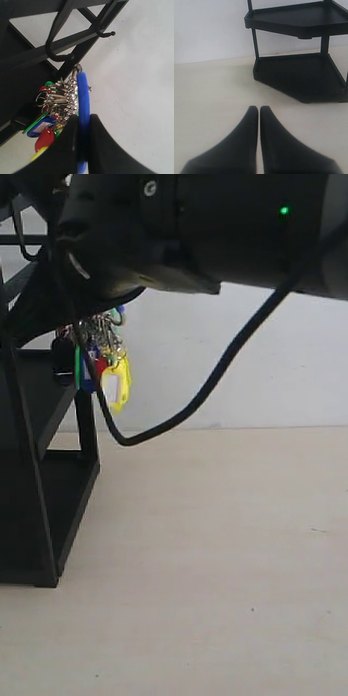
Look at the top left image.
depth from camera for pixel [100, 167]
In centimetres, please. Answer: 6.3 centimetres
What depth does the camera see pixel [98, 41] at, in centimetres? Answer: 40.1 centimetres
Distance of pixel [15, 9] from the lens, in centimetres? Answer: 8.1 centimetres
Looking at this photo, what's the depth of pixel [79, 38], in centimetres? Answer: 20.7 centimetres
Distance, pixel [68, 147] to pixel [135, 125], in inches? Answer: 16.9 inches
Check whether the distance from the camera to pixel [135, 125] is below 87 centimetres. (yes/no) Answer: yes
